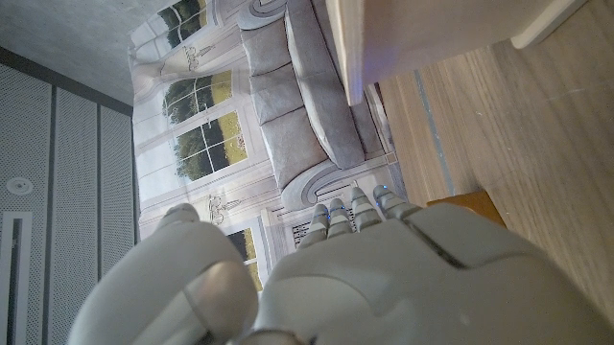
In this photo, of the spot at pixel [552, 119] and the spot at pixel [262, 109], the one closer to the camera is the spot at pixel [552, 119].
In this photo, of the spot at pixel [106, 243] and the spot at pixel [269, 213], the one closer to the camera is the spot at pixel [269, 213].
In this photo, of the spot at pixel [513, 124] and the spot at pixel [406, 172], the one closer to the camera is the spot at pixel [513, 124].
